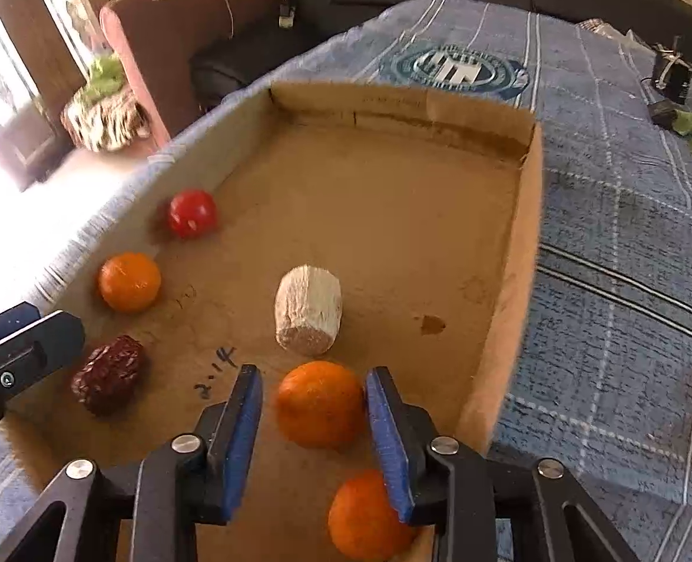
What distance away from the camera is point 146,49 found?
3.236 ft

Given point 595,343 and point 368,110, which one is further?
point 368,110

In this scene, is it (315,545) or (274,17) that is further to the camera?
(274,17)

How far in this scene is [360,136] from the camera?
0.242 m

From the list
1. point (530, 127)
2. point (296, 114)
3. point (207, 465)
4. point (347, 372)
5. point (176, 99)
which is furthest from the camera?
point (176, 99)

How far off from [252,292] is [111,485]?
12.4 cm

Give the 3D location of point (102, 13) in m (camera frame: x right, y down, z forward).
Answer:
(-0.861, -1.001, 0.825)

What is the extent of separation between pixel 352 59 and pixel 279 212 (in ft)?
0.792

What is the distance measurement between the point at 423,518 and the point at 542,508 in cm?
2.6

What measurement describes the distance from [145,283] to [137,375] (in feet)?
0.160

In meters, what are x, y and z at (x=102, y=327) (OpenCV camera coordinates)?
(-0.140, 0.027, 0.174)

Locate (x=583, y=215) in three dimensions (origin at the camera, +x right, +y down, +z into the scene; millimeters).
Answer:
(147, -40, 185)

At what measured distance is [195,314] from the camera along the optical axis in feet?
0.567

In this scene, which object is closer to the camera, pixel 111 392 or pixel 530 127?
pixel 111 392

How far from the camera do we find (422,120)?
0.223 meters

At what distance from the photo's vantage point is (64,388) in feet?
0.506

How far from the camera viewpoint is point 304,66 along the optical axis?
13.09 inches

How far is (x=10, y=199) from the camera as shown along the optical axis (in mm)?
1918

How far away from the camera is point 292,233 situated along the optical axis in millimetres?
197

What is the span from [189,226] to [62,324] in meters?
0.102

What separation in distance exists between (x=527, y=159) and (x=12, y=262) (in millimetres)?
2459

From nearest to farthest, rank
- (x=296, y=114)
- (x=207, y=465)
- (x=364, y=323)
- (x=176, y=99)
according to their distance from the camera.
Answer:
(x=207, y=465) < (x=364, y=323) < (x=296, y=114) < (x=176, y=99)

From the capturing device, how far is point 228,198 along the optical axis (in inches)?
8.78
